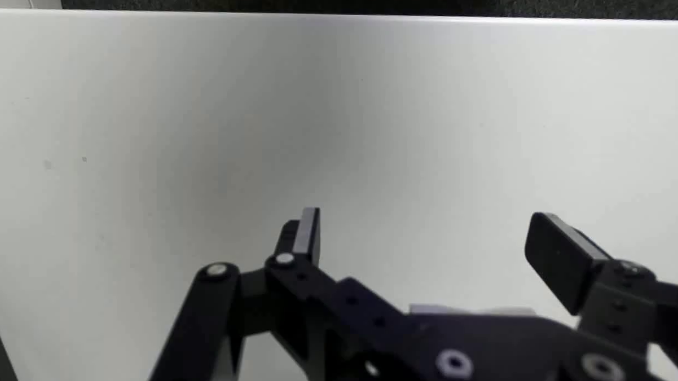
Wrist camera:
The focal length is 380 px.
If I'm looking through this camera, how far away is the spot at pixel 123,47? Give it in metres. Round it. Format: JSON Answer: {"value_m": 0.35}
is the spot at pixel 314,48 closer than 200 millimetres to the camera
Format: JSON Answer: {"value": false}
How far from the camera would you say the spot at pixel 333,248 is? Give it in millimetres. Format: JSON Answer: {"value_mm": 400}
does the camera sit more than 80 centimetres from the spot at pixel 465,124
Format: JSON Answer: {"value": false}
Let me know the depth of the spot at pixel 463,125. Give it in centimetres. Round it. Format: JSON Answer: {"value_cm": 34}
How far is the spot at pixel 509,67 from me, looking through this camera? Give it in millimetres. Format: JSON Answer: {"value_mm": 323}
